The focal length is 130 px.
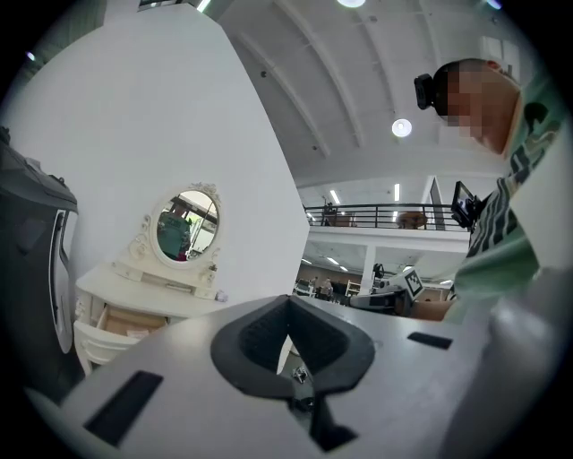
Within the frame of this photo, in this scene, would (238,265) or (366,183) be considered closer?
(238,265)

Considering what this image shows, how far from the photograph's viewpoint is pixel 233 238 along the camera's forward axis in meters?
1.160

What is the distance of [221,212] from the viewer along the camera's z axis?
3.502ft

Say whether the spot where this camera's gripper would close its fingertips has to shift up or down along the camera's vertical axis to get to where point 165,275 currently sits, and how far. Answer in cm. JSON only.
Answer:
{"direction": "down", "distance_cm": 25.6}

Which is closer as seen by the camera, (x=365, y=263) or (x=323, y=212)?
(x=365, y=263)

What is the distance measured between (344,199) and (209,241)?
5.432 metres

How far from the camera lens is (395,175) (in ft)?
12.315

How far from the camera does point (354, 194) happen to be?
16.139ft

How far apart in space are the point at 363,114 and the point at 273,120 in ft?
9.557

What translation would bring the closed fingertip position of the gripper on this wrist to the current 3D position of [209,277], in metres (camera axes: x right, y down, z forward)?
(-0.591, 0.307, 0.795)

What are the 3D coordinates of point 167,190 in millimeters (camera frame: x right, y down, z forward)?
(-840, -277, 746)

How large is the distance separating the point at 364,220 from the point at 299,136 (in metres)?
3.533

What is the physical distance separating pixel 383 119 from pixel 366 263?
415.6cm

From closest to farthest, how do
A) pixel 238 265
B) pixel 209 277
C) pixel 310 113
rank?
pixel 209 277 → pixel 238 265 → pixel 310 113

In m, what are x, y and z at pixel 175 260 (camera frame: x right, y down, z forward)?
(-0.834, 0.229, 0.820)

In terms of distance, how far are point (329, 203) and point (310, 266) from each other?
9.818ft

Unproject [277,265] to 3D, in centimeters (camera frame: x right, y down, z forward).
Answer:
(-12.5, 44.5, 162.4)

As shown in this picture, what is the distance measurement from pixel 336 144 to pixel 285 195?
381.7 centimetres

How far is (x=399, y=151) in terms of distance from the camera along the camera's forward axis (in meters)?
3.218

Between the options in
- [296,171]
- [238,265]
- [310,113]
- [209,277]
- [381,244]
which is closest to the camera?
[209,277]

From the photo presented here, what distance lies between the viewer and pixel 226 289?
109.5 centimetres

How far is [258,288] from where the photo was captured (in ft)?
4.567

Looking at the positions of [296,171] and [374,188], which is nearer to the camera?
[374,188]

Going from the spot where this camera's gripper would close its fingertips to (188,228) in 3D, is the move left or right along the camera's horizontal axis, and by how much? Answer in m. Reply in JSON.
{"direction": "left", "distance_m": 0.770}

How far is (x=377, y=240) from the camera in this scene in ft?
9.238

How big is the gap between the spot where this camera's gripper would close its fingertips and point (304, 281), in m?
5.760

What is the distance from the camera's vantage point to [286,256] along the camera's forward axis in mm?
1759
